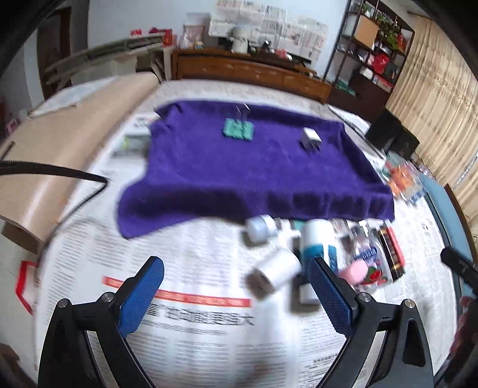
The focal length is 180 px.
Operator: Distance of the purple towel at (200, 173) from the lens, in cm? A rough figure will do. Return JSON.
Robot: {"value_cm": 21}
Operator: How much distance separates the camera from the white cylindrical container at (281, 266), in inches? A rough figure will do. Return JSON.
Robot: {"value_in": 5}
